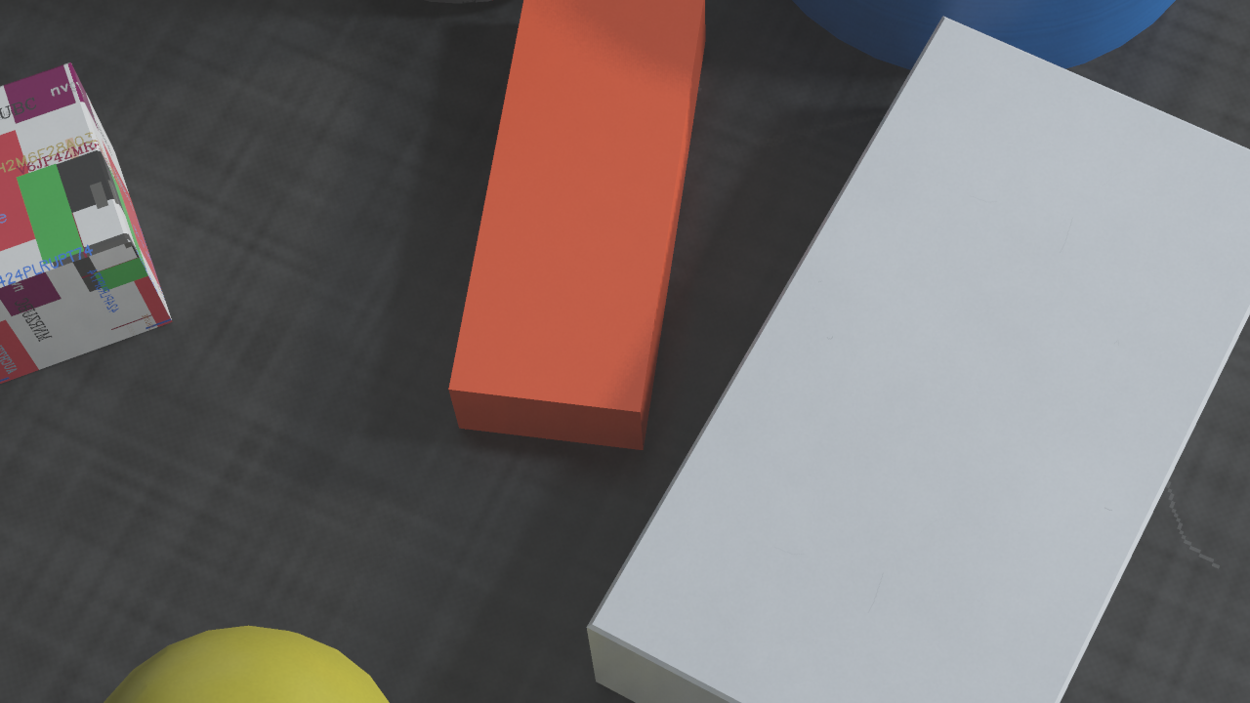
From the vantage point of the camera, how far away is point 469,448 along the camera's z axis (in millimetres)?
473

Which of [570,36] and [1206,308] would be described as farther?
[570,36]

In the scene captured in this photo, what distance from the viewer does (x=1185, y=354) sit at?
1.428 ft

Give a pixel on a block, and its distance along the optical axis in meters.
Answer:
[580,222], 0.471 meters

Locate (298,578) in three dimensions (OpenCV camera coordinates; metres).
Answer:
(-0.067, 0.047, 0.462)

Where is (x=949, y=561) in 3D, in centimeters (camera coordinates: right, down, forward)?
(6.1, 3.9, 41.9)

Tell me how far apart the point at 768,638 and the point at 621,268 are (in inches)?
3.60

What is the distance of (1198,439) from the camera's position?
468mm

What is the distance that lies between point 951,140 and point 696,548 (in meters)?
0.102

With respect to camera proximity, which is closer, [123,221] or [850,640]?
[850,640]

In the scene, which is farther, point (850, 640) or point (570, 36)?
point (570, 36)

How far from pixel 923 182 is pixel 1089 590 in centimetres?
9.1

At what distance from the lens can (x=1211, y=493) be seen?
463mm

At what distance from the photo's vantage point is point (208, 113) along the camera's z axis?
0.510 metres

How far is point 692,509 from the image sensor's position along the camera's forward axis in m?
0.426

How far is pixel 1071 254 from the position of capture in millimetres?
445

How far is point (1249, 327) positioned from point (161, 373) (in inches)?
9.20

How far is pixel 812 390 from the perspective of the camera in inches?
17.13
